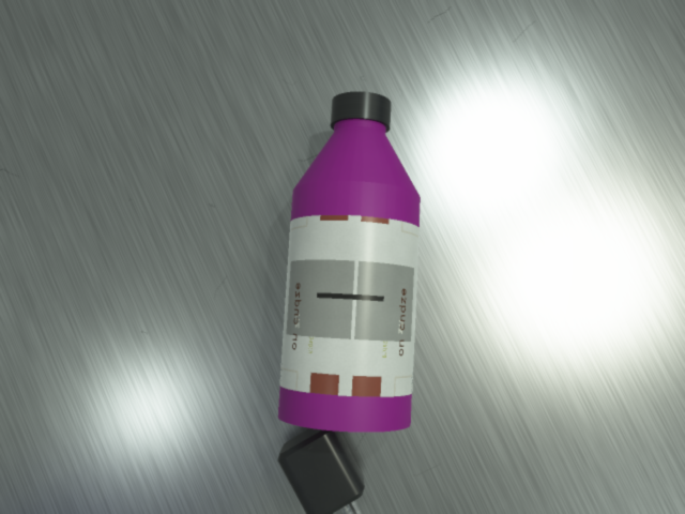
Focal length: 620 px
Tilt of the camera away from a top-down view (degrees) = 6
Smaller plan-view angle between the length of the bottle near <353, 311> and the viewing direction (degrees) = 3
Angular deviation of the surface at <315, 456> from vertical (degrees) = 90
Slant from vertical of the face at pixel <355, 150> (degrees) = 59
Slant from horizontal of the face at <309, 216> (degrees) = 42
